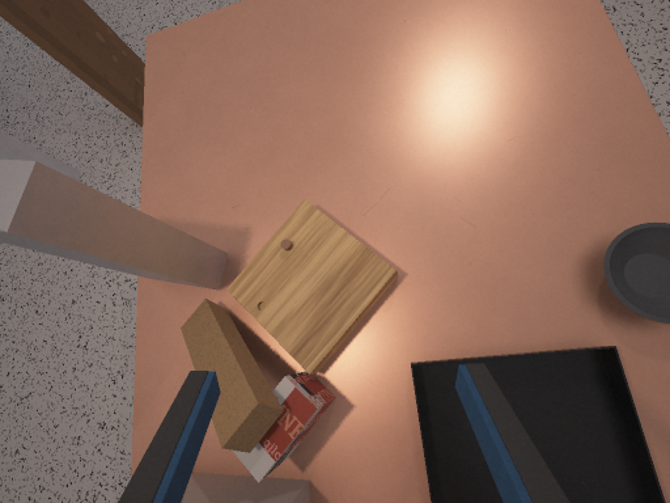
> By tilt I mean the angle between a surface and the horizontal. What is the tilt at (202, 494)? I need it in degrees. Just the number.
90
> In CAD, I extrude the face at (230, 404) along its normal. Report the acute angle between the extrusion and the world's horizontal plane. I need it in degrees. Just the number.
61
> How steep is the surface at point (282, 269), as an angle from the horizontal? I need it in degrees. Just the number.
0
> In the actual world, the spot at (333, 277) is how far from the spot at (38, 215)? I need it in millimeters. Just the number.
248
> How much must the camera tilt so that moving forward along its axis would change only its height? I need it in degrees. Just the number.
20
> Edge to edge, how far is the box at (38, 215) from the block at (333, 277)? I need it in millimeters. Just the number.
28
